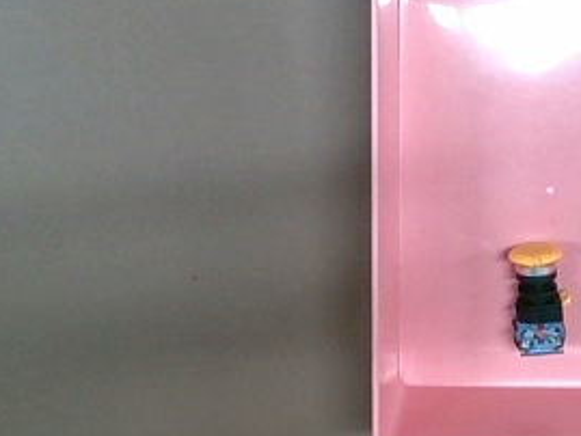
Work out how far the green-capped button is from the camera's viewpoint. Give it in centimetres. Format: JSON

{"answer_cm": null}

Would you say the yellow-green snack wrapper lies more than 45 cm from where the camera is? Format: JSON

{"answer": null}

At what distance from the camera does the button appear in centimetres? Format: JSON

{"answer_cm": 57.4}

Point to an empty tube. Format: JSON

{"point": null}

